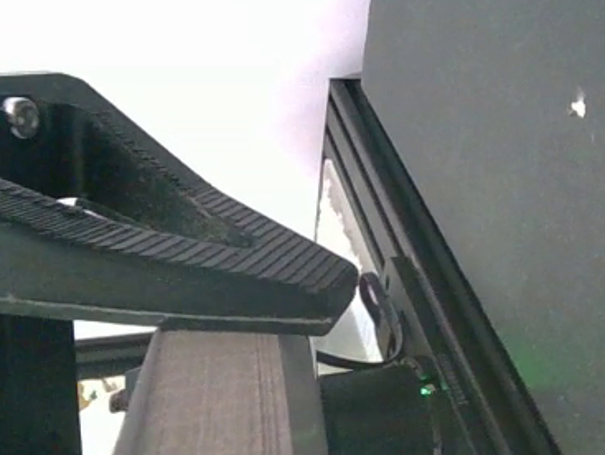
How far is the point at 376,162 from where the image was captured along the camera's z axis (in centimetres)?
43.2

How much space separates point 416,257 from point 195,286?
28.1cm

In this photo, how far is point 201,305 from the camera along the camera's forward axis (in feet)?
0.28

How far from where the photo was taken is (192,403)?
0.07 metres

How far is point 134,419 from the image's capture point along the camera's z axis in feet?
0.23

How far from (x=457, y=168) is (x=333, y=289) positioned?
23.8 centimetres

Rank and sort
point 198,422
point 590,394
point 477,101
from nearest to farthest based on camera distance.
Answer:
point 198,422 < point 590,394 < point 477,101

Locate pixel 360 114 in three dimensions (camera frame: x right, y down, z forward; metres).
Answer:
(0.044, -0.085, 0.492)

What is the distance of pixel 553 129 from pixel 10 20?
0.41 m

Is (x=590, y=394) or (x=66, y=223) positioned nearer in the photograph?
(x=66, y=223)

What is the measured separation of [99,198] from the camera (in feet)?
0.41

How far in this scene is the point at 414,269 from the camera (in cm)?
35.8

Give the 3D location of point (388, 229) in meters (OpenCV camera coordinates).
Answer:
(0.055, 0.002, 0.410)

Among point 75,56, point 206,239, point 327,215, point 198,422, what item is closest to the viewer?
point 198,422

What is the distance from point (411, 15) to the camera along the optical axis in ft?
1.19

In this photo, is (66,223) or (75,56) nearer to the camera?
(66,223)

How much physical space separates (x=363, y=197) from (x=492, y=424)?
8.87 inches

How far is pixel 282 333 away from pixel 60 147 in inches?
2.68

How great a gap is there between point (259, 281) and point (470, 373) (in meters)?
0.23

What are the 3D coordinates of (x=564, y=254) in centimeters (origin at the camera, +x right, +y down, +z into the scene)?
(9.4, 1.0, 22.3)

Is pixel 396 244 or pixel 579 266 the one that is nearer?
pixel 579 266

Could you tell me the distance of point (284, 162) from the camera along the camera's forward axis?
1.975 ft

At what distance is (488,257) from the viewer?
0.926ft
